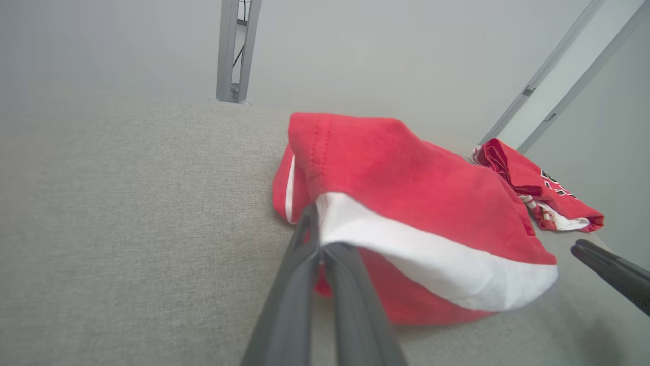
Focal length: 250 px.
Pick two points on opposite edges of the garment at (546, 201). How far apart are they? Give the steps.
True size ≈ 21.8 cm
Opposite edges: (475, 149), (586, 231)
Size in the image = √((586 − 475)² + (231 − 149)²) = 138 px
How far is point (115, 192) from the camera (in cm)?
16.5
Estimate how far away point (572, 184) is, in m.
0.824
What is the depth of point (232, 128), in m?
0.273
